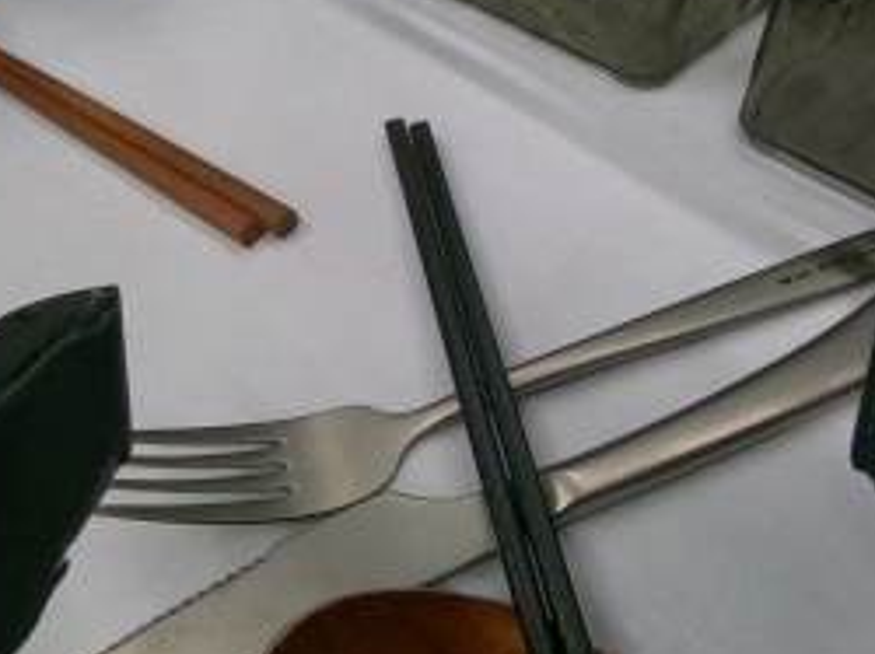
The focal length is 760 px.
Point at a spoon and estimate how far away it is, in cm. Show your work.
Position in the image: (411, 631)
Endpoints: (285, 631), (519, 631)
Size in the image = 519 − 285 = 234 px
Physical size ≈ 3.9 cm
Depth = focal length × physical size / size in the image = 760 × 3.9 / 234 = 12.7 cm
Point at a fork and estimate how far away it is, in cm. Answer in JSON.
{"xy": [306, 463], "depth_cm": 16.0}
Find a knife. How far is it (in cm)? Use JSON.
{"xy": [400, 540], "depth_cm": 14.7}
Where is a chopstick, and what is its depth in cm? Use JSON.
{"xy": [208, 194], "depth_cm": 21.7}
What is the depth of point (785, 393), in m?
0.155
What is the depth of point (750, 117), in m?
0.208
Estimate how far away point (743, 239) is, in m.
0.190
